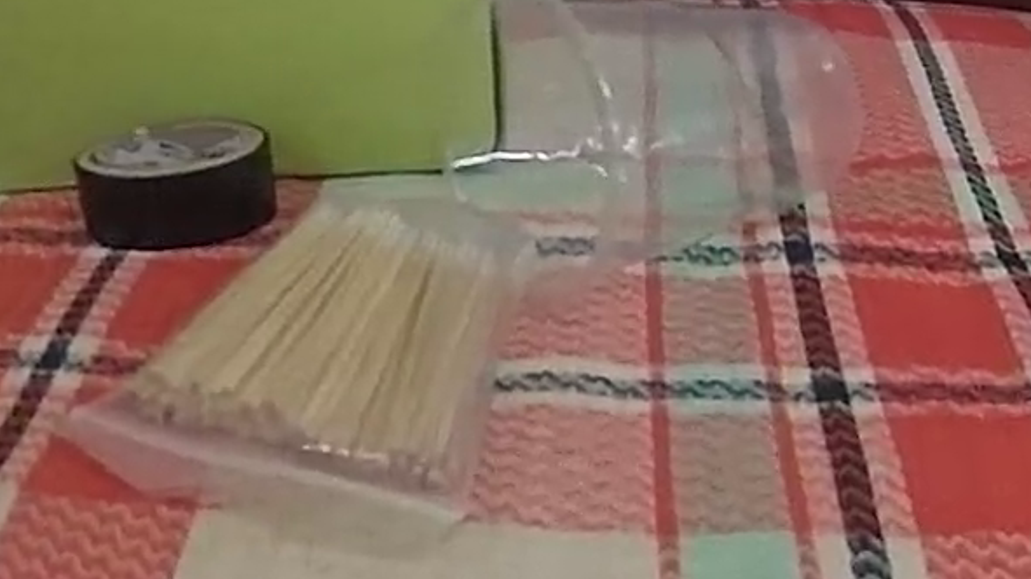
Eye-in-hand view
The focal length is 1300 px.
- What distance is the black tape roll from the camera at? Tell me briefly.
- 28.0 cm.
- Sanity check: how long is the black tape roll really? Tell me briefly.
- Probably 4.5 cm.
